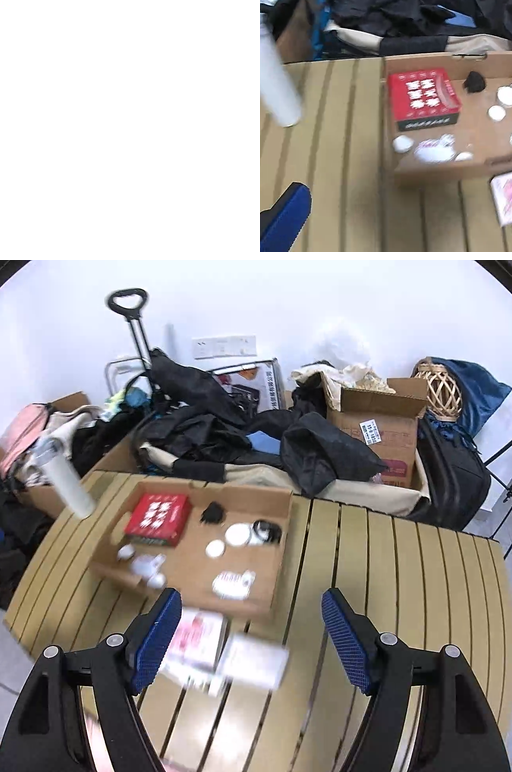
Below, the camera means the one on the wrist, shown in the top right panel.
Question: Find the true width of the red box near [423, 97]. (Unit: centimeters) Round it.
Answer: Approximately 11 centimeters

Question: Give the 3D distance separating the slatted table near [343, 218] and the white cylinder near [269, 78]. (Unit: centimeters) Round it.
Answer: Approximately 23 centimeters

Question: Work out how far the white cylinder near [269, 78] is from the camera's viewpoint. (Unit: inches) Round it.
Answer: Approximately 12 inches

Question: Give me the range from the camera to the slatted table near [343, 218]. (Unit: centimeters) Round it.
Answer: Approximately 32 centimeters

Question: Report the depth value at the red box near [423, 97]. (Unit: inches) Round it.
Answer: Approximately 16 inches

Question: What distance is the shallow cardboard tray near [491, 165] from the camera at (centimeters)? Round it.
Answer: Approximately 31 centimeters

